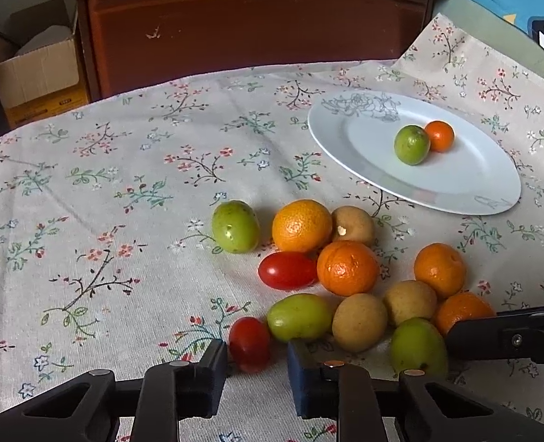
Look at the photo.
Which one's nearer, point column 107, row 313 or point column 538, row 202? point column 107, row 313
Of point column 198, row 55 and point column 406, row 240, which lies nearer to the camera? point column 406, row 240
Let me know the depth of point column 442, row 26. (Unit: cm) 39.4 centimeters
